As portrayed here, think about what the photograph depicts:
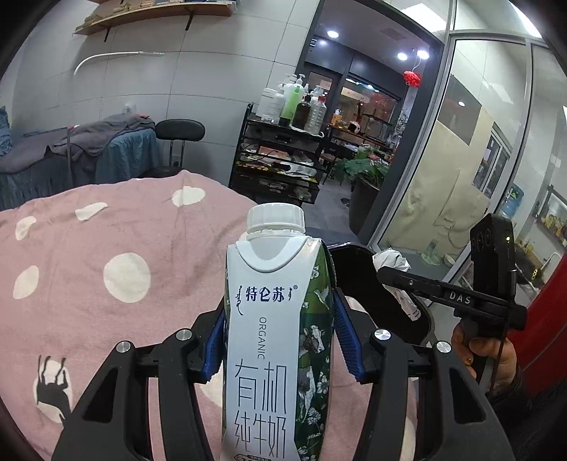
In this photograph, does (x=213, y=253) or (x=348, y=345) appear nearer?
(x=348, y=345)

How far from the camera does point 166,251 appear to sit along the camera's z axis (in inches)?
10.56

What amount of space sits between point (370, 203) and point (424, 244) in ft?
2.33

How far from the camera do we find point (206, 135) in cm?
118.7

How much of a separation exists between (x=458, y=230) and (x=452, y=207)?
38.3 centimetres

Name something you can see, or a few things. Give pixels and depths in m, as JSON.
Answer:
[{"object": "stiff white-green milk carton", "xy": [273, 319], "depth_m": 0.080}]

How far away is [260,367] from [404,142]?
1.80 meters

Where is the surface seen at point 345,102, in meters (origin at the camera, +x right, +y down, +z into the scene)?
(1.253, -2.765, 3.703)

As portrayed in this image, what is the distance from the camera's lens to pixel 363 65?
317.6cm

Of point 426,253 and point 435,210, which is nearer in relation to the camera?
point 435,210

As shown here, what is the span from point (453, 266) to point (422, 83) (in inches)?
53.95

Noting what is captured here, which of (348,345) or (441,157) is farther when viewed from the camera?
(441,157)

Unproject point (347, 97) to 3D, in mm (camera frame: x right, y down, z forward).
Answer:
(1280, -2869, 3638)

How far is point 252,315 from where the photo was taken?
3.20 inches

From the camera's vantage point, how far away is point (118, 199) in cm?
31.0

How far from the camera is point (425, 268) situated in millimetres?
1715

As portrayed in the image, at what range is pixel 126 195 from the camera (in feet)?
1.07

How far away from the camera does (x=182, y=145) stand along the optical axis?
3.688 feet
